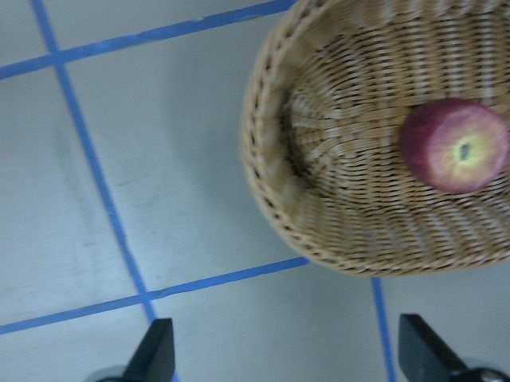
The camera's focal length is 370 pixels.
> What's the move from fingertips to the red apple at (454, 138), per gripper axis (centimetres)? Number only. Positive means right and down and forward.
(13.2, -8.3, 12.0)
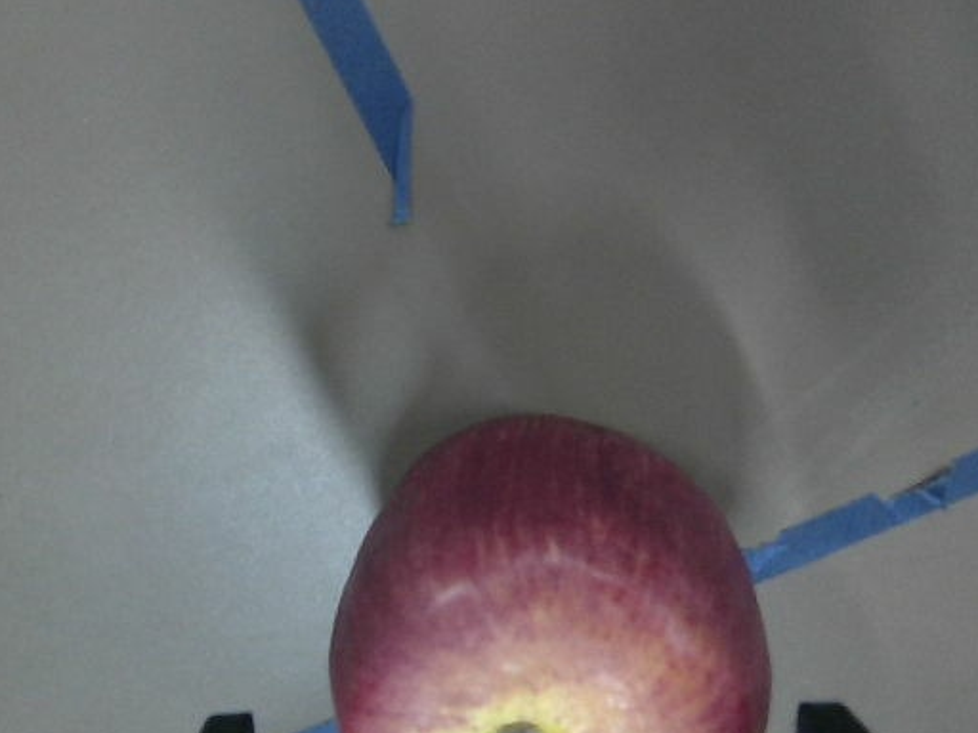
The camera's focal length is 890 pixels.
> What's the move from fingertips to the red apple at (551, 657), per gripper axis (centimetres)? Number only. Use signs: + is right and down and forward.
(0.2, -2.6, -3.1)
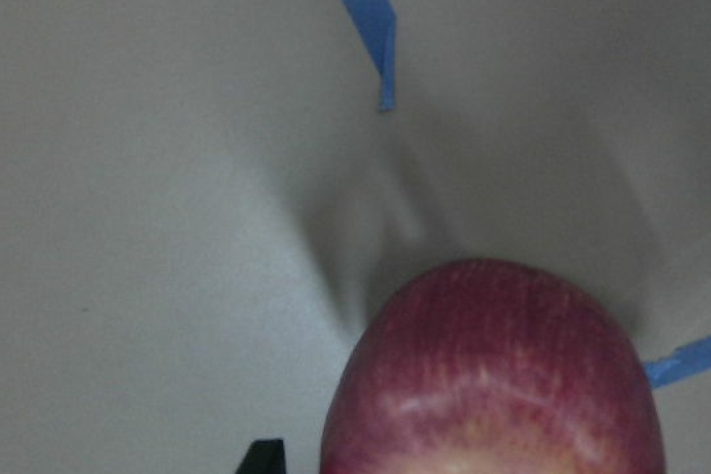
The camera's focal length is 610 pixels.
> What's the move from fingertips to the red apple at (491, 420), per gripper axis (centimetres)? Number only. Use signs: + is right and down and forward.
(0.1, -2.6, -4.2)
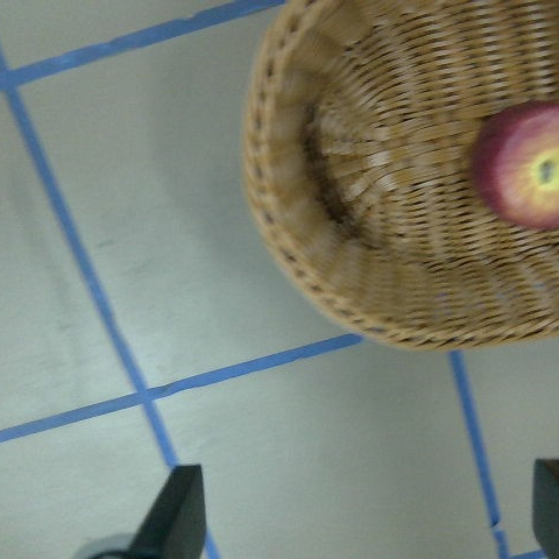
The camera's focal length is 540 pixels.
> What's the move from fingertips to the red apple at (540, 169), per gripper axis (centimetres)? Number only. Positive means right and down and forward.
(10.5, -10.2, 14.8)
